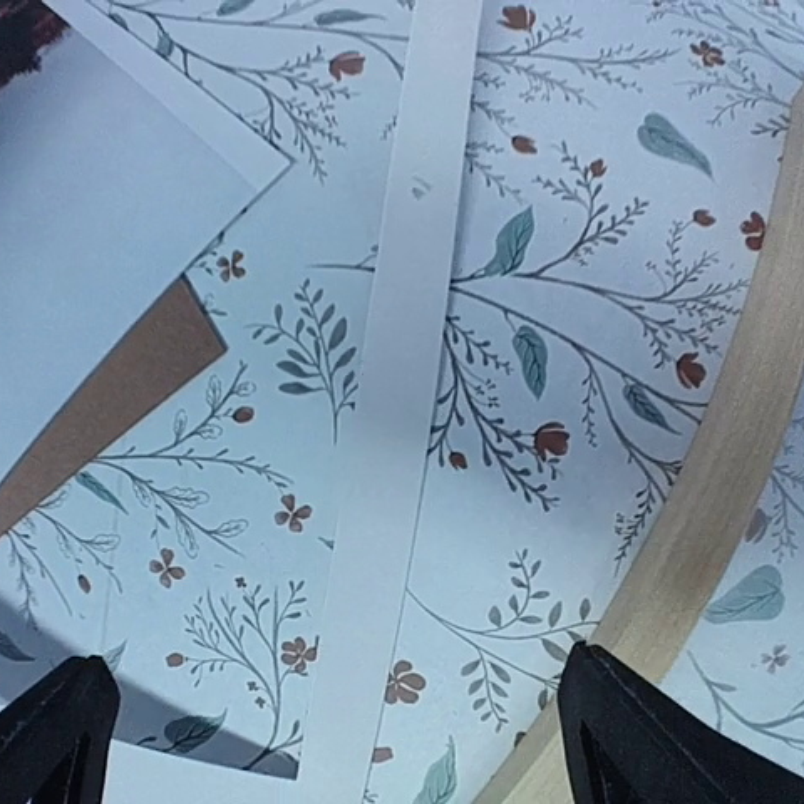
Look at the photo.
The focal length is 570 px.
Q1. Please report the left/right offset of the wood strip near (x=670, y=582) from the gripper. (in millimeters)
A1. 93 mm right

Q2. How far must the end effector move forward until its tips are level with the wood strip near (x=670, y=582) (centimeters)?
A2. 3.5 cm

